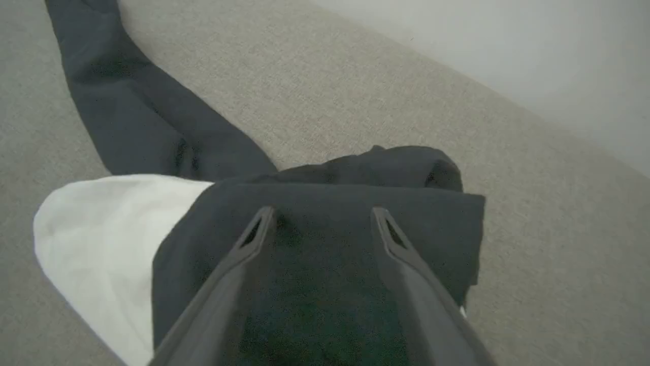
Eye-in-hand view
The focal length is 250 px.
**Question:** 500 mm: is the spot at pixel (263,50) farther than that from the camera? Yes or no?
**Answer:** No.

**Question:** depth of the spot at pixel (41,138)
**Answer:** Approx. 193 mm.

**Question:** What's the extra depth of the spot at pixel (100,17) beyond the spot at pixel (590,300)?
**Answer:** Approx. 38 mm.

